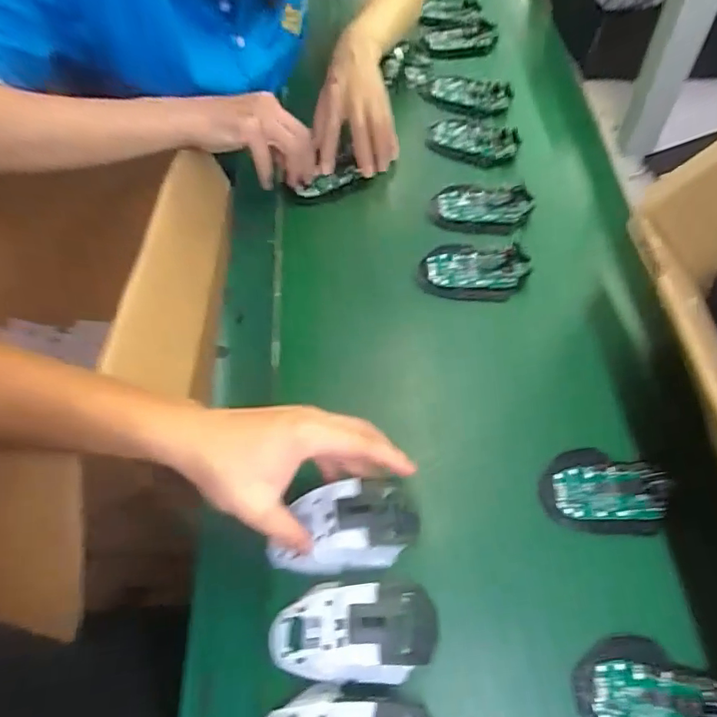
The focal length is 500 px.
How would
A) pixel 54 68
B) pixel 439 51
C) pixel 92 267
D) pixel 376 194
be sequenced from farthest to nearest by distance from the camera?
pixel 92 267 > pixel 439 51 > pixel 376 194 > pixel 54 68

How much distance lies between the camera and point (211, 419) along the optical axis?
348 millimetres

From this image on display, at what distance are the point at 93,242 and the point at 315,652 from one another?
876 millimetres

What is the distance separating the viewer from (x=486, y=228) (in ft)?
1.891

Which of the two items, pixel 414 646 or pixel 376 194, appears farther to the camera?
pixel 376 194

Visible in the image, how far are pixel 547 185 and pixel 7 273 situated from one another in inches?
36.11

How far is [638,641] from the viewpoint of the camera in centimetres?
31.2

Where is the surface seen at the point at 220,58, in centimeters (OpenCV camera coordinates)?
(-14.0, -31.5, 63.6)

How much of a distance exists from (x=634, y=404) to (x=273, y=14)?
604mm

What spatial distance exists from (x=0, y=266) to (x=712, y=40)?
1.159 meters

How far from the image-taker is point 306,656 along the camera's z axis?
323 mm

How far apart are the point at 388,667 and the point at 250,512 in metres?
0.138

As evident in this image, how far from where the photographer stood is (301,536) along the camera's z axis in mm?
353

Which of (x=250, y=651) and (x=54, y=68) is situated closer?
(x=250, y=651)

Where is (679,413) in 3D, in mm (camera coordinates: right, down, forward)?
(352, 61, 500)

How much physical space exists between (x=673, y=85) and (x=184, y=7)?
0.526 metres

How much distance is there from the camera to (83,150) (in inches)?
20.77

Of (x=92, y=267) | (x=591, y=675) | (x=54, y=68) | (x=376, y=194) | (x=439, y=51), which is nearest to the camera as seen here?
(x=591, y=675)

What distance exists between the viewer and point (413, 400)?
0.585 meters

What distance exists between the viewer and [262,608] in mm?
426

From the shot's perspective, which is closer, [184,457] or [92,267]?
[184,457]

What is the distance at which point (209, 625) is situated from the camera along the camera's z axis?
1.367 ft

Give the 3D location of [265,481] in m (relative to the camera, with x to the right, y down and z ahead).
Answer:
(-0.058, 0.082, 0.330)
